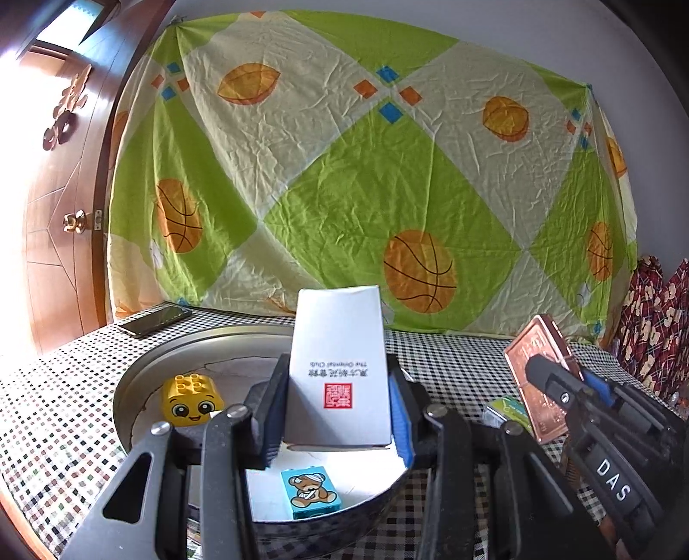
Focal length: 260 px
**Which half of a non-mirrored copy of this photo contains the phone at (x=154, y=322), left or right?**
left

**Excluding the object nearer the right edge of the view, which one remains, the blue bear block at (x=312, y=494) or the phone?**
the phone

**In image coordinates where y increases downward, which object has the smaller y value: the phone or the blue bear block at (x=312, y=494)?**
the phone

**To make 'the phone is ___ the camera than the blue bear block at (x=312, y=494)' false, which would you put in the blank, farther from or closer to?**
closer to

